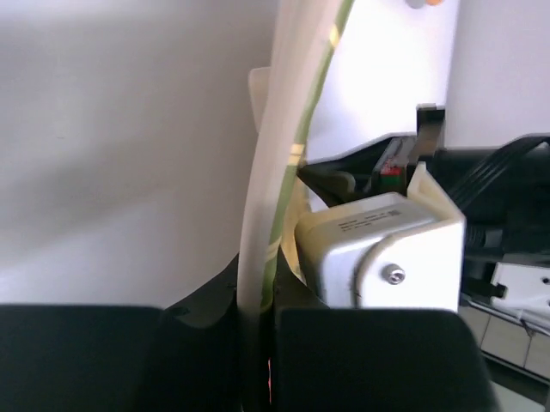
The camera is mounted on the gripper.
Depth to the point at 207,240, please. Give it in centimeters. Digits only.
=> 22.4
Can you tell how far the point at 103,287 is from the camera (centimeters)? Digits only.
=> 17.4
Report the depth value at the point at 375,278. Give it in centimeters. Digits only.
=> 9.9
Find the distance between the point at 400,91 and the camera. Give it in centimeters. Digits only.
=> 41.7
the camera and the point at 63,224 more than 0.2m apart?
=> Nope
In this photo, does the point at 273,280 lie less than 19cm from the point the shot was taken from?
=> Yep
